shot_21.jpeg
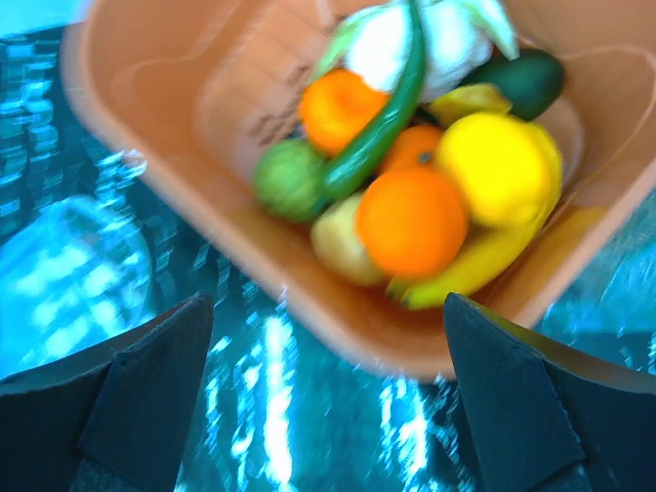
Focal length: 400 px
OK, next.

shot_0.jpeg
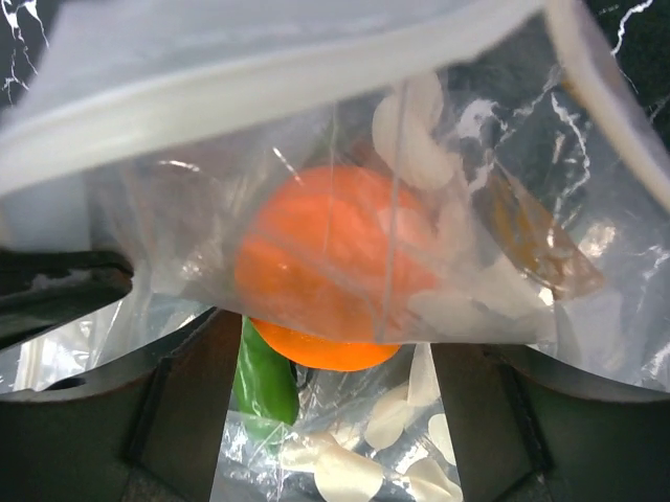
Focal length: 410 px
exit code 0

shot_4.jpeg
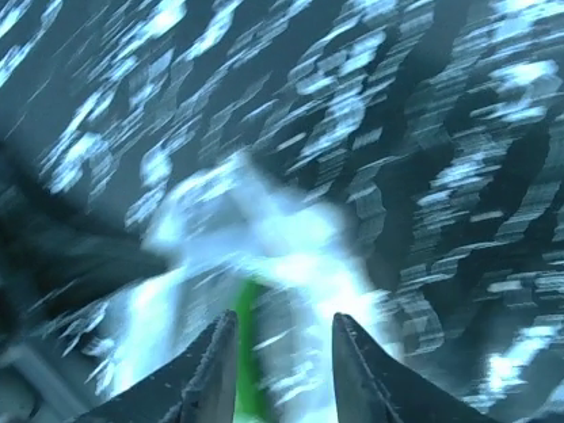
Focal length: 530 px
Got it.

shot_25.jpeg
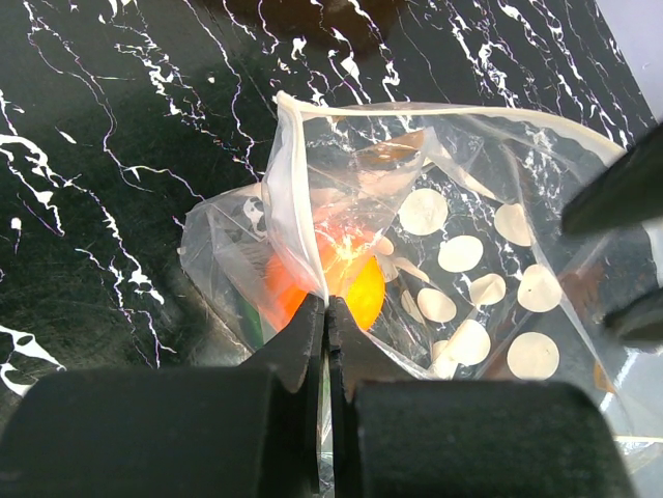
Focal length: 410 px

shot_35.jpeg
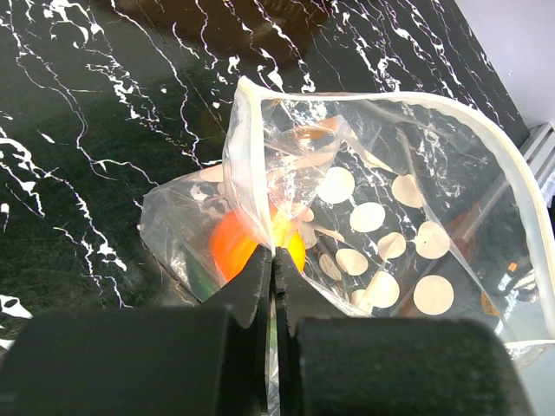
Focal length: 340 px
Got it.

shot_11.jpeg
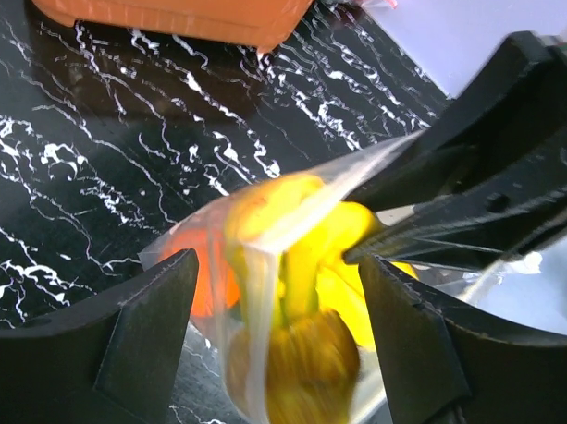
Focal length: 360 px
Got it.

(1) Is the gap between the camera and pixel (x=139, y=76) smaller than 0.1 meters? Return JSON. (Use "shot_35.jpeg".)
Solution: {"answer": false}
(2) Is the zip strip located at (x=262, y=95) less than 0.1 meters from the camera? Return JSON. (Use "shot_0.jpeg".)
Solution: {"answer": false}
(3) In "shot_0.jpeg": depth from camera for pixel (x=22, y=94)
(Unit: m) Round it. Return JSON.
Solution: {"answer_m": 0.20}
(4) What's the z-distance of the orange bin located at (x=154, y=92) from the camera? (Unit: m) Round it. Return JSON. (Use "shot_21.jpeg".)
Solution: {"answer_m": 0.37}
